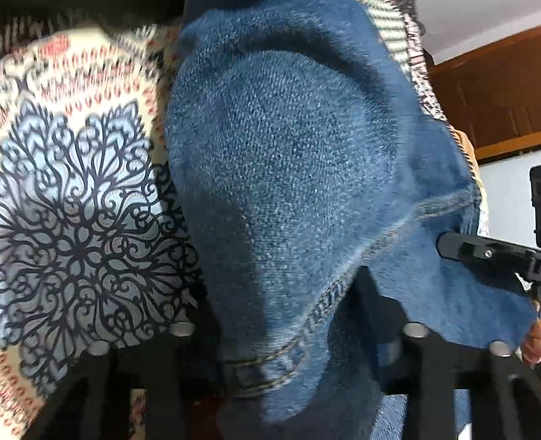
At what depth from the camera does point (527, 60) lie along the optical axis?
110.7 centimetres

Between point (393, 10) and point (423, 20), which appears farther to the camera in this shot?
point (423, 20)

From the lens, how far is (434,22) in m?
1.349

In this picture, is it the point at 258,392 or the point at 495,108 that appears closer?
the point at 258,392

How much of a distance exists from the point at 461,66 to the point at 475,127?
1.594 feet

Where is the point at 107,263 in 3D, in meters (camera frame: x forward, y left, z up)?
(0.102, 0.065, -0.018)

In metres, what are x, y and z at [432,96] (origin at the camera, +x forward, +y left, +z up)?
(0.419, -0.278, 0.214)

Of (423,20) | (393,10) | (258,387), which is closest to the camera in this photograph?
(258,387)

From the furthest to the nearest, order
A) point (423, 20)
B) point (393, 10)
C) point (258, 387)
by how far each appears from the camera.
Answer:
1. point (423, 20)
2. point (393, 10)
3. point (258, 387)

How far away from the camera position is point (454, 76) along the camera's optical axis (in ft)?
5.217

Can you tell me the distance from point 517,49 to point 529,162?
1089 millimetres

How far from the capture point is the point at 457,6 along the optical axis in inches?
45.00

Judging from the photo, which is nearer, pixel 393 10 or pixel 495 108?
pixel 393 10

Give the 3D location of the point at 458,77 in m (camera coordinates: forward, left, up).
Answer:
(1.562, -1.303, 0.991)

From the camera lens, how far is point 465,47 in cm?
148.3

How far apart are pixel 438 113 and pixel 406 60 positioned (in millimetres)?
105

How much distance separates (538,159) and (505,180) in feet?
0.614

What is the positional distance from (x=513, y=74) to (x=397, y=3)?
1.629 m

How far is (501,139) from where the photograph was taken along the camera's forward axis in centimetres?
134.0

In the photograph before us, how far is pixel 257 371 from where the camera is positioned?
0.079 m

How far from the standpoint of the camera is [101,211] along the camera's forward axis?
0.103m

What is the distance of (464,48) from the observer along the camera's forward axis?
149.0 cm
